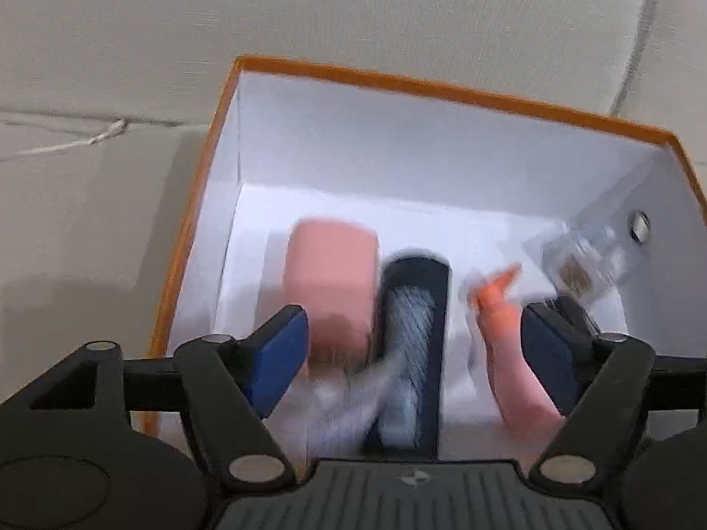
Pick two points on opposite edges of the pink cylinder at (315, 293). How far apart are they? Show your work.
Real size: about 5.3 cm
Endpoints: (281, 289), (375, 300)
Size in the image = sqrt((375 - 281)^2 + (300 - 289)^2) = 95 px
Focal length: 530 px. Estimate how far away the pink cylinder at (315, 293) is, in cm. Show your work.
Depth = focal length * real size / size in the image = 530 * 5.3 / 95 = 29.6 cm
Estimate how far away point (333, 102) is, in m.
0.310
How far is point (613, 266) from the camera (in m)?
0.356
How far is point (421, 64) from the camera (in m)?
0.440
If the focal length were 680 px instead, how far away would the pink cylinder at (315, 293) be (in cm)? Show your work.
Depth = focal length * real size / size in the image = 680 * 5.3 / 95 = 37.9 cm
